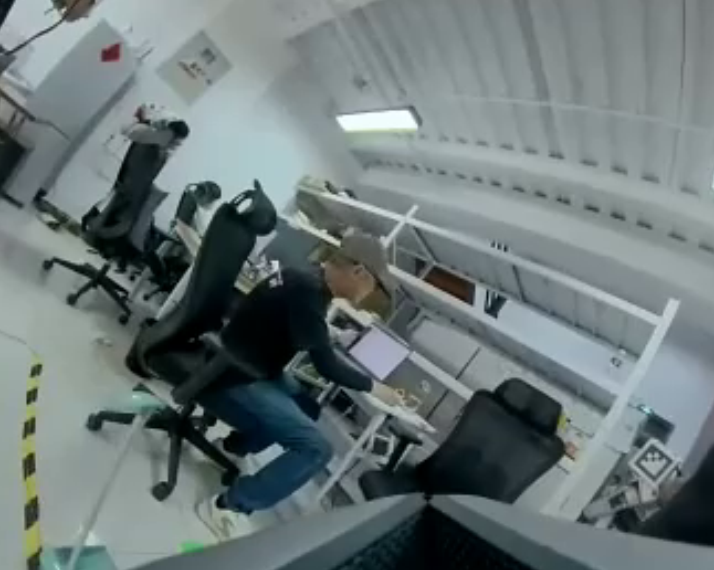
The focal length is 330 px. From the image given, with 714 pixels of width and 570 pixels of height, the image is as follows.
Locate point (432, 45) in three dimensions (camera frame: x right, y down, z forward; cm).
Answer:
(52.1, -194.9, 240.8)

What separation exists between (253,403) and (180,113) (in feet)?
10.527

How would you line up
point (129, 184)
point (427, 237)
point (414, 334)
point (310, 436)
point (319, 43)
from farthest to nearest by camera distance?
point (414, 334) → point (319, 43) → point (427, 237) → point (129, 184) → point (310, 436)

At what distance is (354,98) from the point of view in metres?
3.765

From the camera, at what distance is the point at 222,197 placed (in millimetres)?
3676

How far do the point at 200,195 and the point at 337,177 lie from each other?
201.2 centimetres

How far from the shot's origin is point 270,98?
3.652 m

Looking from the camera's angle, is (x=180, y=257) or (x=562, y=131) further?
(x=180, y=257)

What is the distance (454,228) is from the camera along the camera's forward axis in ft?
12.500

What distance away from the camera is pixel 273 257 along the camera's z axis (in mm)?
2872

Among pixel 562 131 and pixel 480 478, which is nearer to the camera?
pixel 480 478

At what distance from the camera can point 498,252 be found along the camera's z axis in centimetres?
207.1

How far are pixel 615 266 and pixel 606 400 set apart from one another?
130.5cm

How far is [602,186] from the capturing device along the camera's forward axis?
2.053 m

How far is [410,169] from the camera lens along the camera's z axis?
4.327m

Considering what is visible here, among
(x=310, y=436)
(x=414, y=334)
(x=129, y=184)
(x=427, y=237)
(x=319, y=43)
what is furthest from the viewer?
(x=414, y=334)

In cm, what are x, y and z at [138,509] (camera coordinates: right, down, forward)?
(-79.7, 73.0, 92.6)

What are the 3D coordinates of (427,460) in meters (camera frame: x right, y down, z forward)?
(0.321, 0.843, 1.425)

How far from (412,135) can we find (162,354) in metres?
3.474

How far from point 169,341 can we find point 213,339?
0.694 ft

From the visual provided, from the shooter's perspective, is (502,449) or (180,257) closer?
(502,449)

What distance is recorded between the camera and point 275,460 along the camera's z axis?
3.922ft

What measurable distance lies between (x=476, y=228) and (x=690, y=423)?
449.7 centimetres
